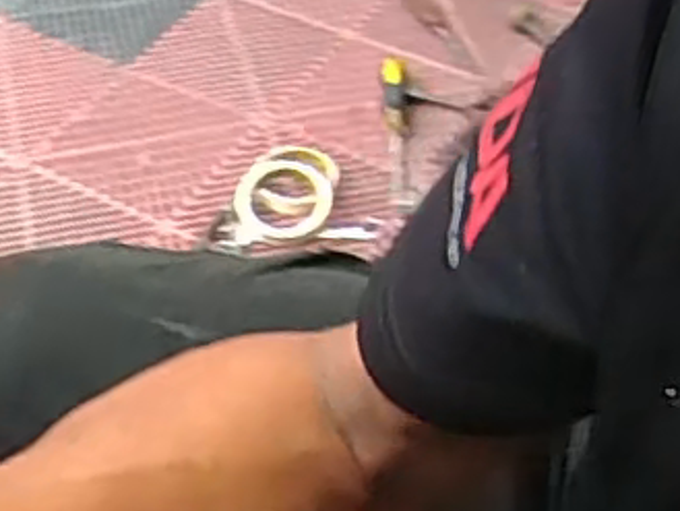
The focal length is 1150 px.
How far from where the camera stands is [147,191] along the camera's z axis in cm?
125.2

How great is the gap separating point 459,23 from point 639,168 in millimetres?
1226

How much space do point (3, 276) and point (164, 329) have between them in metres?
0.091

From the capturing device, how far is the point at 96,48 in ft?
4.793

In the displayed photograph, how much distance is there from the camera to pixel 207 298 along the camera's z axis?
57.0 cm

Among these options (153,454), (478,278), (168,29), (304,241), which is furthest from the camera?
(168,29)

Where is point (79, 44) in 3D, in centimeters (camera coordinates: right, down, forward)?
(-33.2, -26.8, 145.8)

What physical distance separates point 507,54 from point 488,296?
113.3 centimetres

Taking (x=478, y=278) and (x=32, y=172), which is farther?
(x=32, y=172)

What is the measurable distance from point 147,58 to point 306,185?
0.328m

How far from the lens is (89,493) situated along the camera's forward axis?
361mm

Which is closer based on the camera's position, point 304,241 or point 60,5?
point 304,241

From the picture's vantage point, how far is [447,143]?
4.305 feet

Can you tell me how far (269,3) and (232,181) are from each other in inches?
13.60

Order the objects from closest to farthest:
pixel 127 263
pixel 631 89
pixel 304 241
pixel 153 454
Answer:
pixel 631 89 < pixel 153 454 < pixel 127 263 < pixel 304 241

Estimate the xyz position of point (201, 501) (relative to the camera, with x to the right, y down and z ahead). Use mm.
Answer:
(-45, 80, 376)

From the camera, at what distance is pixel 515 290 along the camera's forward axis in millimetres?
321

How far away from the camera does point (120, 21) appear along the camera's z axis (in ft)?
4.903

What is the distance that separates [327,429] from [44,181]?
932 millimetres

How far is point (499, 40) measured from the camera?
143.8 cm

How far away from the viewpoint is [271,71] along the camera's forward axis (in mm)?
1401

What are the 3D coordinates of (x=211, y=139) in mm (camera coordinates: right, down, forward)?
(-147, -132, 1314)

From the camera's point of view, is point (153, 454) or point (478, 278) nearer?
point (478, 278)
